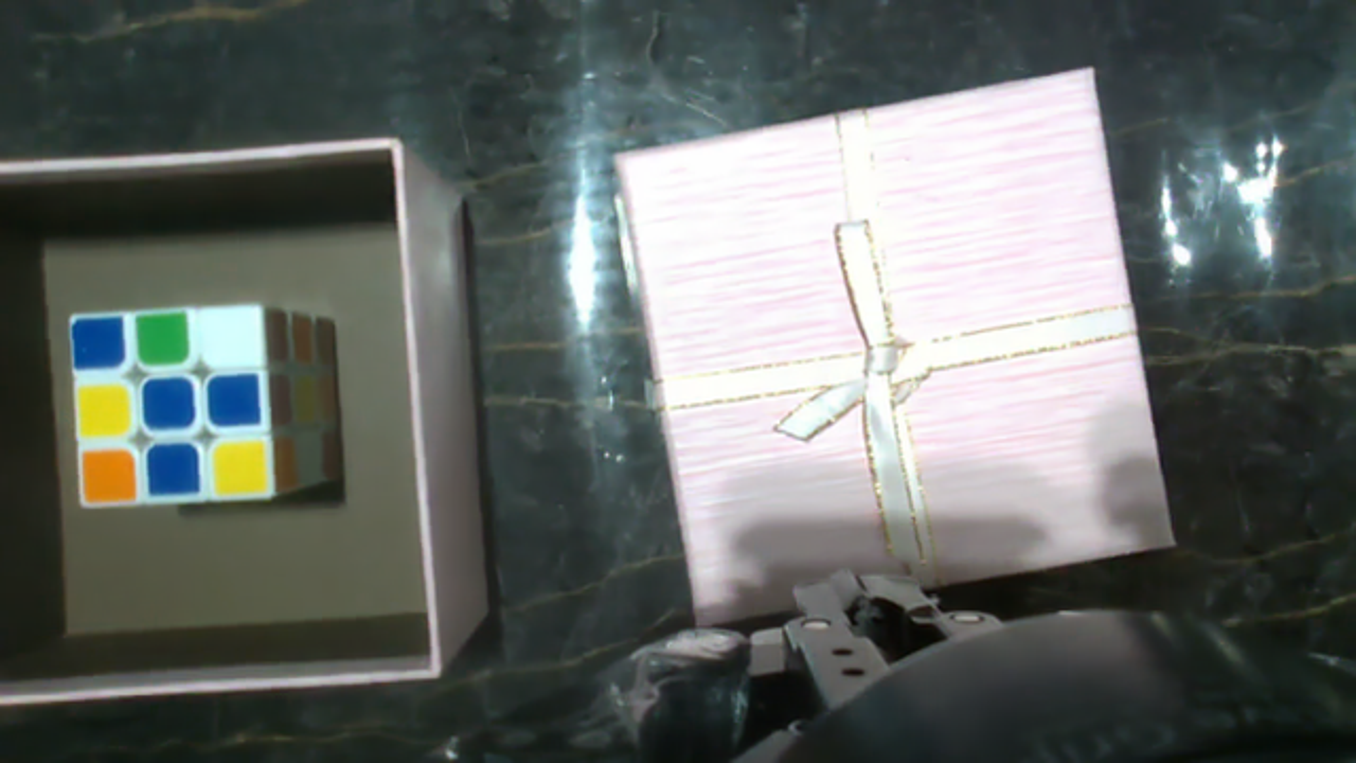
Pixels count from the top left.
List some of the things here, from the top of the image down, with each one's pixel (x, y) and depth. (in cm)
- open pink box: [890, 338], 29.4 cm
- colorful puzzle cube: [225, 403], 27.3 cm
- open pink box: [382, 579], 32.9 cm

